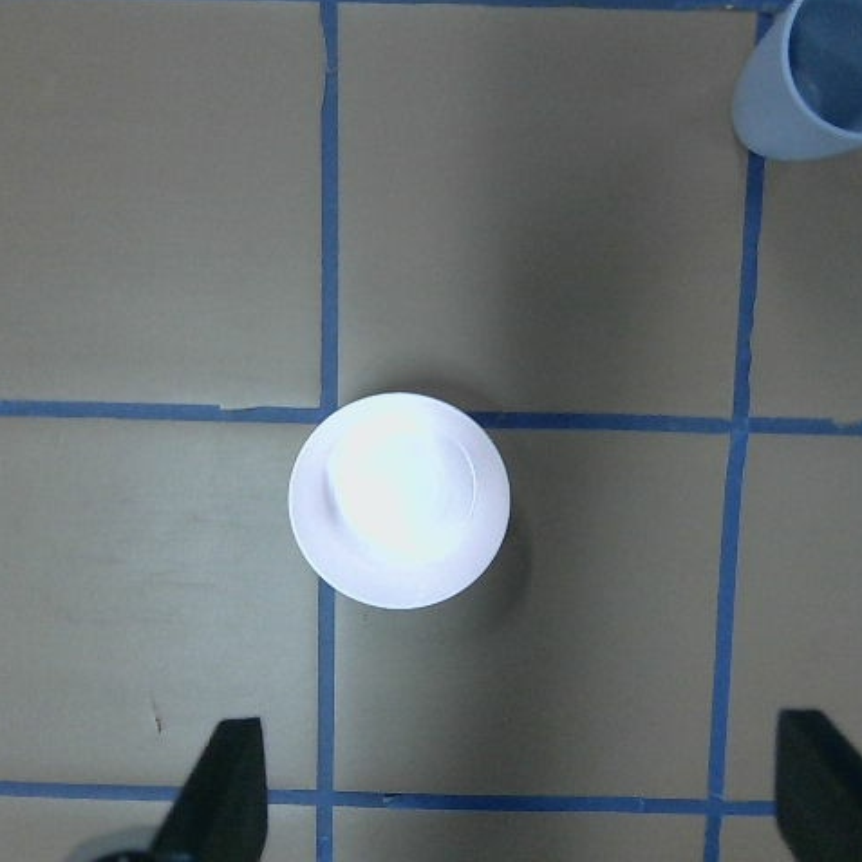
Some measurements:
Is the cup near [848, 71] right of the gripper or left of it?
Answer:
Right.
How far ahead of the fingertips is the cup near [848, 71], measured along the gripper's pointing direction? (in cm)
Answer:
30.6 centimeters.
